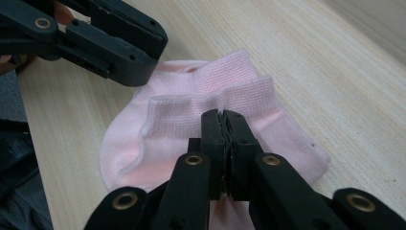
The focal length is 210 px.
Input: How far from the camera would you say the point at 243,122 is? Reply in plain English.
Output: Maybe 8.2 cm.
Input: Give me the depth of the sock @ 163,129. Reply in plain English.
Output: 9.5 cm or so.
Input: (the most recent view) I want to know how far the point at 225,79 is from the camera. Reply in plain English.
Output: It's about 11.6 cm away.
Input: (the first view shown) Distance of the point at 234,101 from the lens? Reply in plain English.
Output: Maybe 9.2 cm.
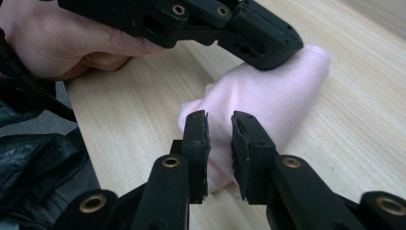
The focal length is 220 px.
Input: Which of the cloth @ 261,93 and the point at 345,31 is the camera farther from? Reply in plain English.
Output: Probably the point at 345,31.
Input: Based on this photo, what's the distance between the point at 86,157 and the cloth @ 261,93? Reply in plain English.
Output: Looks like 17.3 cm.
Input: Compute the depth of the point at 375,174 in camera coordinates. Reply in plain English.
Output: Around 11.5 cm.
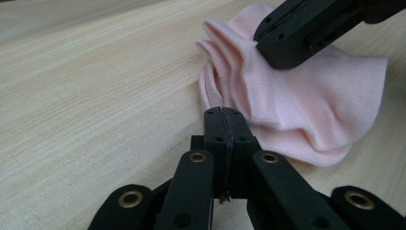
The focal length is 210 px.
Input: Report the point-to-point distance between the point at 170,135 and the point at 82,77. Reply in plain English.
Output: Close to 6.3 cm.
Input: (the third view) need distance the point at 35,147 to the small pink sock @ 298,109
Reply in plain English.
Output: The distance is about 12.9 cm.
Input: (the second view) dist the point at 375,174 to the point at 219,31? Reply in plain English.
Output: Roughly 11.2 cm.
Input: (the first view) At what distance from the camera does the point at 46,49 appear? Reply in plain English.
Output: Its depth is about 8.9 cm.
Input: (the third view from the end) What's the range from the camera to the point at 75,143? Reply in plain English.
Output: I'd say 13.1 cm.
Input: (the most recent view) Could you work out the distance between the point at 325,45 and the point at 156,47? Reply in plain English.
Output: The distance is about 10.3 cm.
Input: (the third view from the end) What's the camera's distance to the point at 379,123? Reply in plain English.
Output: The point at 379,123 sits about 10.8 cm away.
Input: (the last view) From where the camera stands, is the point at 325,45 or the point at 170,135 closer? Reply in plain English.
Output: It's the point at 325,45.
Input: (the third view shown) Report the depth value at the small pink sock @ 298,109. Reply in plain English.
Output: Somewhere near 10.7 cm.
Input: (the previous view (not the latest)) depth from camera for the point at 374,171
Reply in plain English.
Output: About 11.6 cm from the camera.
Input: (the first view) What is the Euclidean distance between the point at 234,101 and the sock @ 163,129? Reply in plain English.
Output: They're about 3.4 cm apart.
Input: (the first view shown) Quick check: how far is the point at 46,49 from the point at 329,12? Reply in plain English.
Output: Best guess: 16.4 cm.
